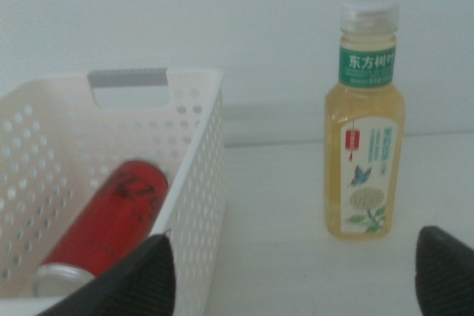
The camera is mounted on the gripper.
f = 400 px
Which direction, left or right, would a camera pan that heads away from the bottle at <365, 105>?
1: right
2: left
2: left
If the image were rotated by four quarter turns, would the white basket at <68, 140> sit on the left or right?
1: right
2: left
2: left
